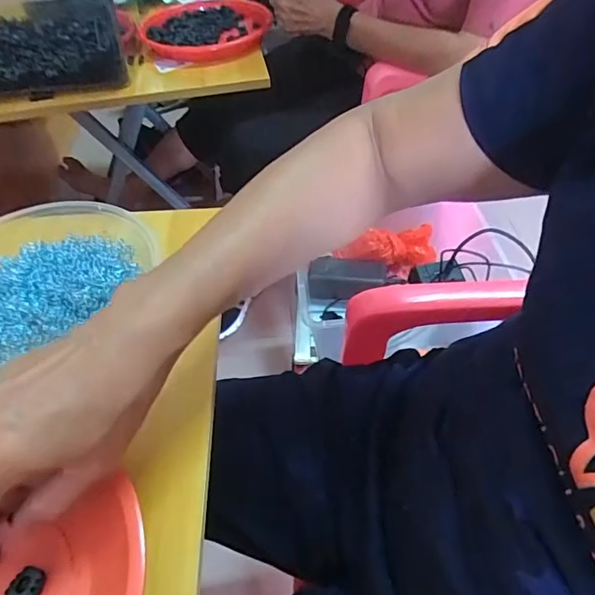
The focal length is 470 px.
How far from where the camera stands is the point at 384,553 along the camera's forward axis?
0.33 metres

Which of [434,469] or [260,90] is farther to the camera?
[260,90]

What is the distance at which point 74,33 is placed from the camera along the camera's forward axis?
2.806 ft

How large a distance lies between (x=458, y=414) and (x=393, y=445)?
0.06 metres

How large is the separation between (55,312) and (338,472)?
0.839 ft

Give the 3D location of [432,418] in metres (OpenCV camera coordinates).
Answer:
(0.104, 0.094, 0.370)

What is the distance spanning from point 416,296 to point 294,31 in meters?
0.56

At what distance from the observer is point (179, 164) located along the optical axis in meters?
1.21

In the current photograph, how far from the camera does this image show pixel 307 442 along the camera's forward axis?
39.4cm

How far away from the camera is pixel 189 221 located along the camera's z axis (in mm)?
500

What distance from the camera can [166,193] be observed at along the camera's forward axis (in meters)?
1.05

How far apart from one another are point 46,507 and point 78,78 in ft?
2.31

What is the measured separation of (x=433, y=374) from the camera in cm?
42.4

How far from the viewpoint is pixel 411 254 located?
82.0cm

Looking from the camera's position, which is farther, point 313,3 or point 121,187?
point 121,187

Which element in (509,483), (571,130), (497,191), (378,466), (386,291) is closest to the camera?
(571,130)

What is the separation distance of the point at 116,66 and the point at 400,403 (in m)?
0.67

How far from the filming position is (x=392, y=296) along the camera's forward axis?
1.505ft

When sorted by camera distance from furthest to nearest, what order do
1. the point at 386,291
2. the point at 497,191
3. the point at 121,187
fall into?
1. the point at 121,187
2. the point at 386,291
3. the point at 497,191

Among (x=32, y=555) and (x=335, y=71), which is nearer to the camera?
(x=32, y=555)

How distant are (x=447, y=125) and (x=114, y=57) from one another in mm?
616

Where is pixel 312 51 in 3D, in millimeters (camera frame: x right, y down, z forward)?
(23, -391, 749)

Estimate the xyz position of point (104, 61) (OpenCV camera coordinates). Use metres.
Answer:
(-0.296, -0.362, 0.713)
